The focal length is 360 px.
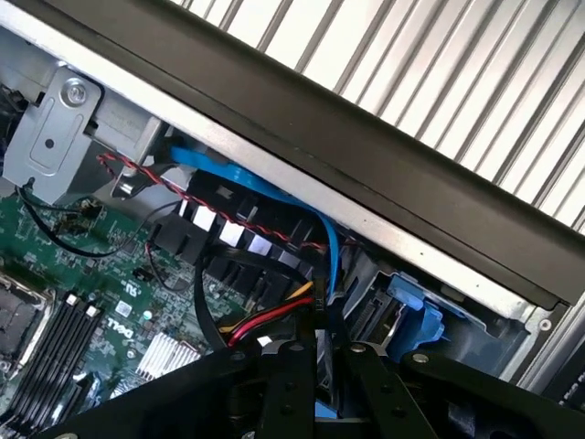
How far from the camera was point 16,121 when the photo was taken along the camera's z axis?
24.7 cm

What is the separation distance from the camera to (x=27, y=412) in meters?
0.340

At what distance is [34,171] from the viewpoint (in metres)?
0.240

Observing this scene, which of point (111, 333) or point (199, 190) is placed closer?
point (199, 190)

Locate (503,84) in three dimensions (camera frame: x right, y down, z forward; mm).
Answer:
(183, -120, 309)

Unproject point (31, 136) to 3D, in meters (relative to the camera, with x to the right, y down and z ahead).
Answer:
(-0.175, -0.058, 0.239)

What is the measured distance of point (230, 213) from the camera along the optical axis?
0.227 m

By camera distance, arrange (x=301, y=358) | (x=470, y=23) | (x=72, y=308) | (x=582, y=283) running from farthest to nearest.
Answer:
(x=72, y=308), (x=470, y=23), (x=582, y=283), (x=301, y=358)

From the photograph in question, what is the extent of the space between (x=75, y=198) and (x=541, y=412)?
0.925 ft

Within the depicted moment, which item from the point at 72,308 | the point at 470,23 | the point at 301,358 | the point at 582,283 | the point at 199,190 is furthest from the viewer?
the point at 72,308

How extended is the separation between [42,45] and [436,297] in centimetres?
22.2

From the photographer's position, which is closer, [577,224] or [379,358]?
[379,358]

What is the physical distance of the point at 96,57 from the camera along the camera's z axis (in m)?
0.162

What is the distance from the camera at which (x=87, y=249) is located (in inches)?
12.96

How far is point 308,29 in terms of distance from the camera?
1.057 feet

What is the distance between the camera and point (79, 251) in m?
0.318

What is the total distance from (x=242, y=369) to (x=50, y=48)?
0.170m

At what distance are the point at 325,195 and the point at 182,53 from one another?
3.51 inches

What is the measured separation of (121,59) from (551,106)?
33.7 cm

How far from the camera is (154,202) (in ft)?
1.070

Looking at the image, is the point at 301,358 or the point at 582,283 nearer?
the point at 301,358

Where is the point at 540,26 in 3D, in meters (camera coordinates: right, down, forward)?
(0.209, -0.165, 0.299)

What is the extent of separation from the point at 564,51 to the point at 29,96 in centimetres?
41.4
